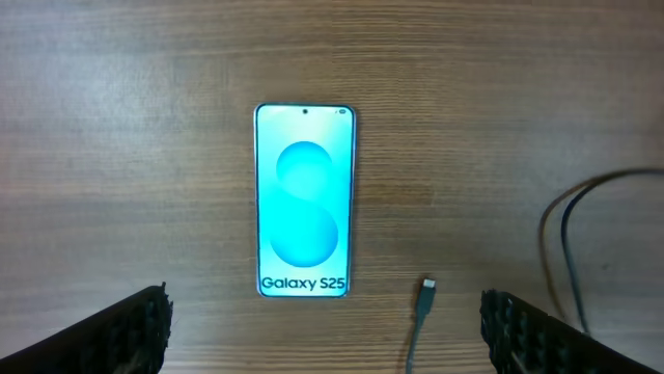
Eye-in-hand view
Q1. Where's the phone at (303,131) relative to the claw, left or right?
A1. My answer: left.

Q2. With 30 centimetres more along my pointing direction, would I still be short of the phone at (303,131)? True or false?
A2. False.

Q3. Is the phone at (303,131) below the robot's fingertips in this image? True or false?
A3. False.

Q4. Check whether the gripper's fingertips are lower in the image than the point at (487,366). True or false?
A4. False.

